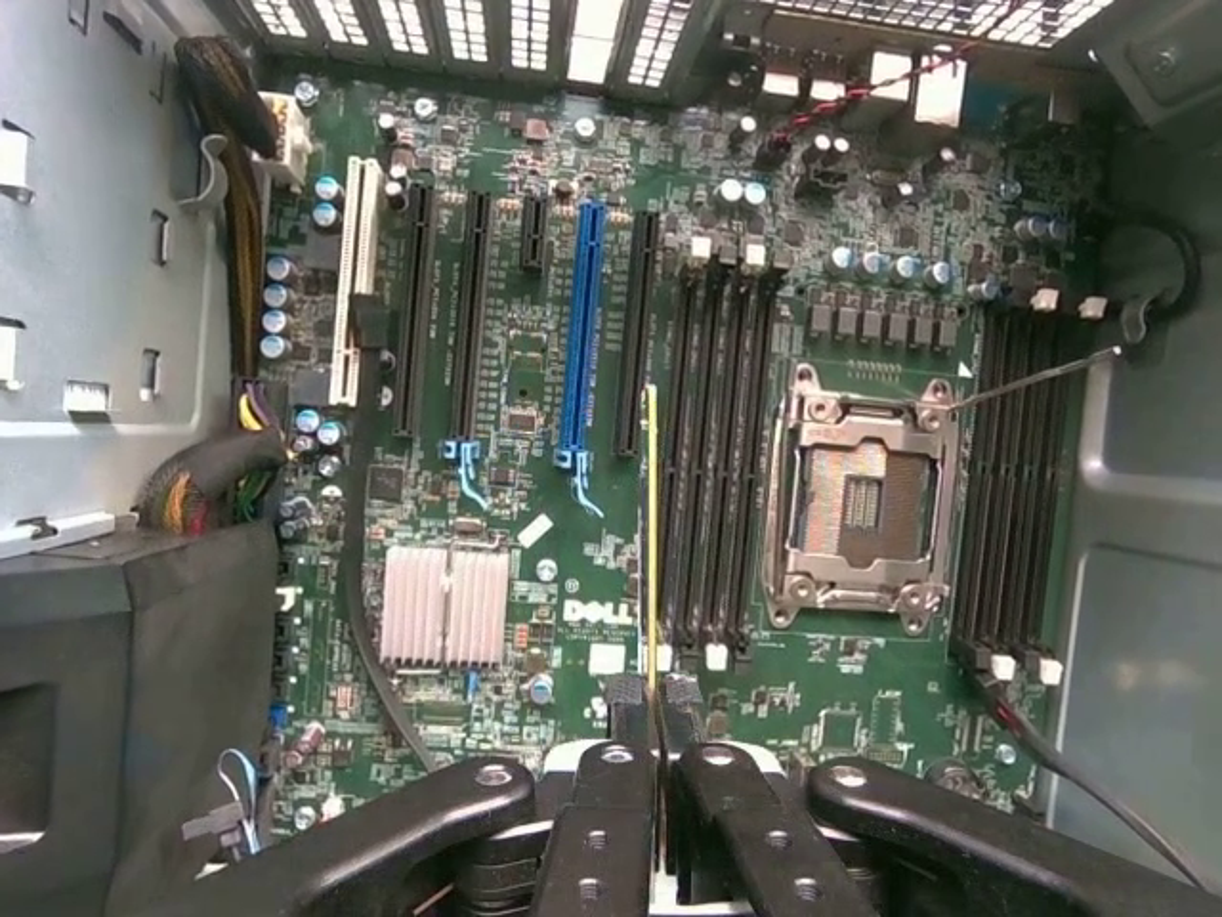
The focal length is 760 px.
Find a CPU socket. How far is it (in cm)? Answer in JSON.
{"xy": [860, 520], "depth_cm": 29.4}
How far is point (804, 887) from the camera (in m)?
0.08
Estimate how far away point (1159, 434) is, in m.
0.27
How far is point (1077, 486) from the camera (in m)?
0.30
